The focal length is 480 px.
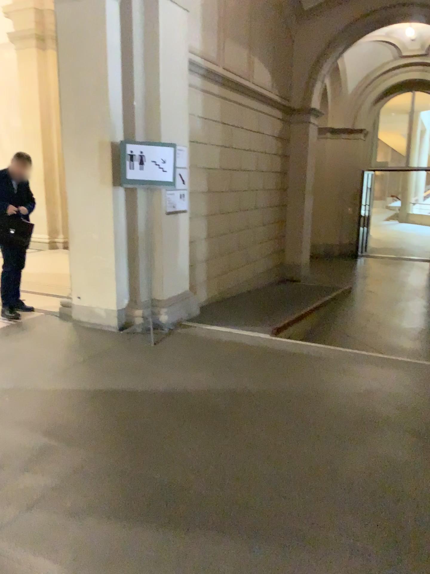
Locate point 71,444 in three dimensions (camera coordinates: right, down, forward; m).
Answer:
(-0.83, 0.91, 2.74)

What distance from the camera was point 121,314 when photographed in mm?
4773

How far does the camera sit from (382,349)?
438 centimetres

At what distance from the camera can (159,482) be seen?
7.90 feet

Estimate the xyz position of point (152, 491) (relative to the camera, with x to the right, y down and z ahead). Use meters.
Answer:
(-0.31, 1.01, 2.34)

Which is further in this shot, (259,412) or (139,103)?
(139,103)

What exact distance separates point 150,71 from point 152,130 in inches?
20.3

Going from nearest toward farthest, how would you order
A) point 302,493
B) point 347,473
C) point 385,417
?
point 302,493
point 347,473
point 385,417

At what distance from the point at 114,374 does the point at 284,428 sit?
4.76ft

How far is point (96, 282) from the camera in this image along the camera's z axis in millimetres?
4777

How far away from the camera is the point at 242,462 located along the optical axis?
8.49 ft

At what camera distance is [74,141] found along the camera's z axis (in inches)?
177

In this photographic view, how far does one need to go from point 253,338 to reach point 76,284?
1.90 m

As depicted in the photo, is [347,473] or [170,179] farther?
[170,179]

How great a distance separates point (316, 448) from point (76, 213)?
319 cm

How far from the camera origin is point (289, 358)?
160 inches

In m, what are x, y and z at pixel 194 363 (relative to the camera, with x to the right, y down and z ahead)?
(-0.18, 0.65, 3.97)

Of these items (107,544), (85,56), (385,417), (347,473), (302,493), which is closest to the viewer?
(107,544)

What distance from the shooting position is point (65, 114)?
177 inches

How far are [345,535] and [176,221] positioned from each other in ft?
11.1

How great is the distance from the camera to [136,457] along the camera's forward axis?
8.58 ft

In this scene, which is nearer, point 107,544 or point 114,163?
point 107,544

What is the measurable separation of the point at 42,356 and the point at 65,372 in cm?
43
